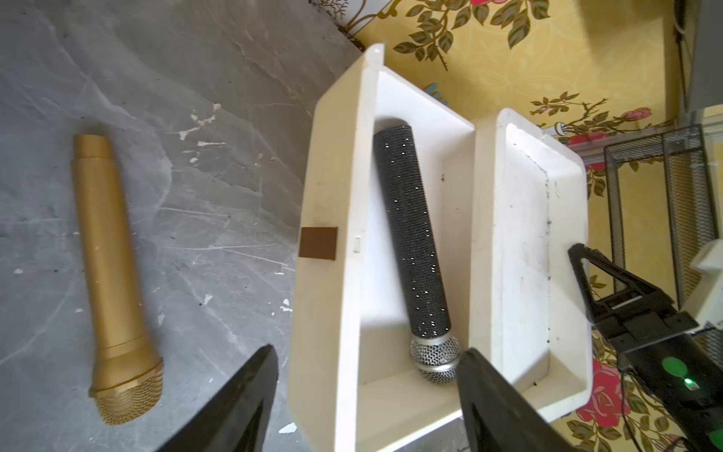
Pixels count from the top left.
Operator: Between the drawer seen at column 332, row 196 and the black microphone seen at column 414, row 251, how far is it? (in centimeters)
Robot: Roughly 10.0 cm.
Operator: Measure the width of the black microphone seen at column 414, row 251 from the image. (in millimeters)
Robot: The black microphone seen at column 414, row 251: about 38 mm.
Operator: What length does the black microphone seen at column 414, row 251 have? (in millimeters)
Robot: 224 mm.
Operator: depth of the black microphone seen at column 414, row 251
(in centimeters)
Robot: That's 23.2 cm.
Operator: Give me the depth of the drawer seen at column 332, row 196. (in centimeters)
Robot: Close to 17.1 cm.
